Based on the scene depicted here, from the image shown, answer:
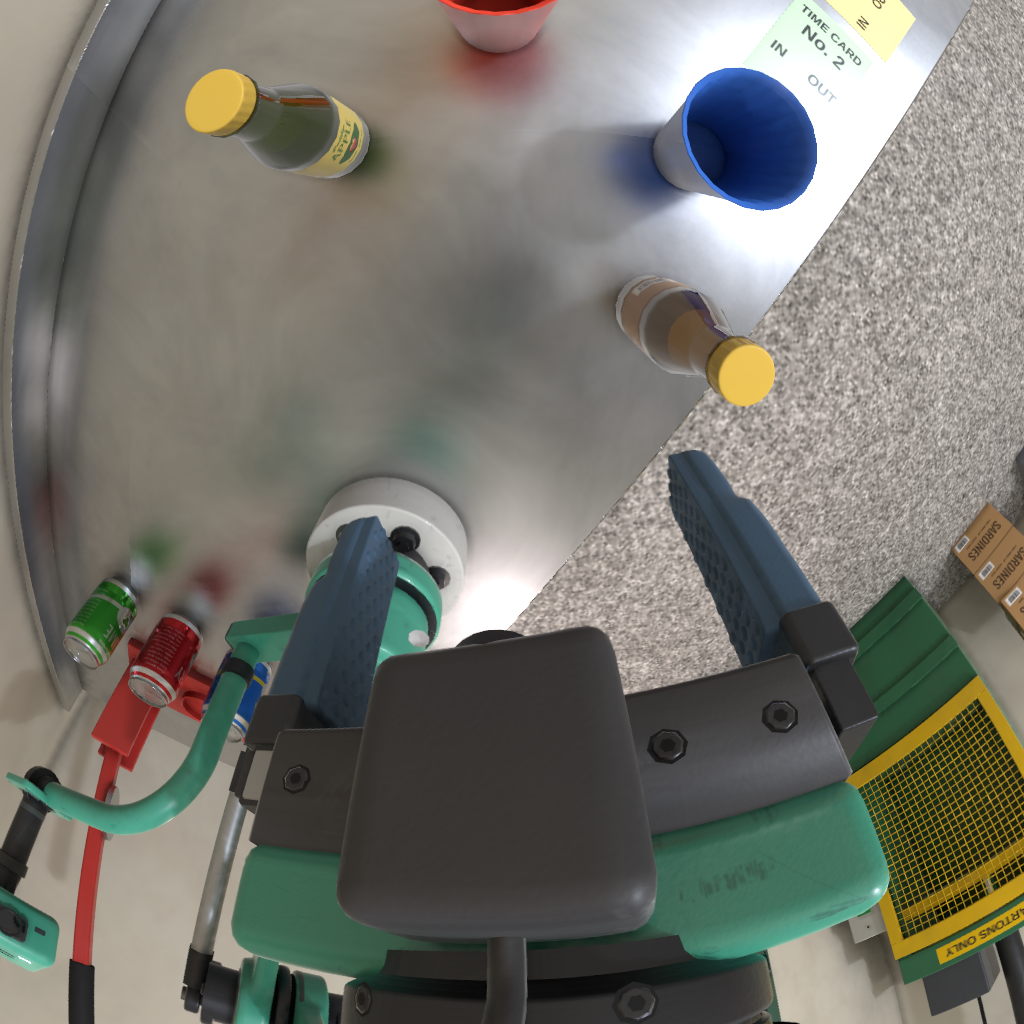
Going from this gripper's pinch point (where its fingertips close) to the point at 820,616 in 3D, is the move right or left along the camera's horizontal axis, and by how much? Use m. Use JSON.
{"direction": "right", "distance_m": 0.045}

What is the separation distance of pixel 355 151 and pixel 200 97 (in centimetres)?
14.0

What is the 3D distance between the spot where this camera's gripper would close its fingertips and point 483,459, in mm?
283

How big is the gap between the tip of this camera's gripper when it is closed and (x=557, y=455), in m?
0.283

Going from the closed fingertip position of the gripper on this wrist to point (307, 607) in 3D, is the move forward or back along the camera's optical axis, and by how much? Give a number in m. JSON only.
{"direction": "back", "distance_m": 0.028}

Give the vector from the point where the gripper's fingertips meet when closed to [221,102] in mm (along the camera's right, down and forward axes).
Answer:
(-120, -164, -7)

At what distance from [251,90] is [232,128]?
0.018 metres

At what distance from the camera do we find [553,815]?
1.24 inches

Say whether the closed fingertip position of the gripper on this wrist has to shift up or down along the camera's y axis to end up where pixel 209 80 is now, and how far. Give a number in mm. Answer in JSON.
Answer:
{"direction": "up", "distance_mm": 175}

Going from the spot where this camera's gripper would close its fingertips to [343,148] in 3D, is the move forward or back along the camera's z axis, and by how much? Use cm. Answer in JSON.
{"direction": "forward", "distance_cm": 9.3}

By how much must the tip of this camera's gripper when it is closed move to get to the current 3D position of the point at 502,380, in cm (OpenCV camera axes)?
(-1.1, -10.2, 24.0)

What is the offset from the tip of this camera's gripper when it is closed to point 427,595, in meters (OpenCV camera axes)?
(-0.067, 0.062, 0.228)

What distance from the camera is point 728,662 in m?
1.950

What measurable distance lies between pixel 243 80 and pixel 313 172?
115mm

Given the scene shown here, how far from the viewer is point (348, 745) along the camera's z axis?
0.060 meters

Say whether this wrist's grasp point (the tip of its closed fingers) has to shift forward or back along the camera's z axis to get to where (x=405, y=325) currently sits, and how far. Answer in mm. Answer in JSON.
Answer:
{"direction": "forward", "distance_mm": 214}

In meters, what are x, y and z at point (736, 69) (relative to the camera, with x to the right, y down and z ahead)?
(0.118, -0.233, 0.162)

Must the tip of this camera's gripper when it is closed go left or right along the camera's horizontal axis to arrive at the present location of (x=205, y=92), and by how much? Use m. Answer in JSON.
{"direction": "left", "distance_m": 0.128}

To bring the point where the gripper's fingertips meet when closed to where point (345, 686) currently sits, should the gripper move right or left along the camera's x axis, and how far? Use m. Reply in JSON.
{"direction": "left", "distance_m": 0.037}

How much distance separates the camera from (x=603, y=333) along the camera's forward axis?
13.69 inches
